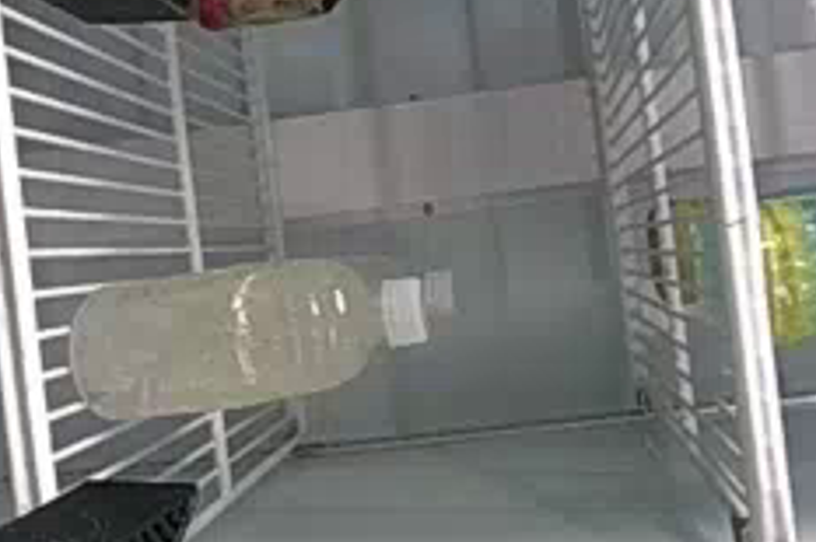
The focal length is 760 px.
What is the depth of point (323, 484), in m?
0.521
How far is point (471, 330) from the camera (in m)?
0.645
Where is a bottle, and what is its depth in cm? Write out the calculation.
Pixel: (246, 333)
Edge pixels: (253, 267), (272, 399)
Span in pixels = sqrt((272 - 253)**2 + (399 - 267)**2) = 133 px
True span ~ 5.8 cm
Distance from the camera = focal length * true span / span in pixels = 760 * 5.8 / 133 = 33.1 cm
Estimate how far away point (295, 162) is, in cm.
62.9
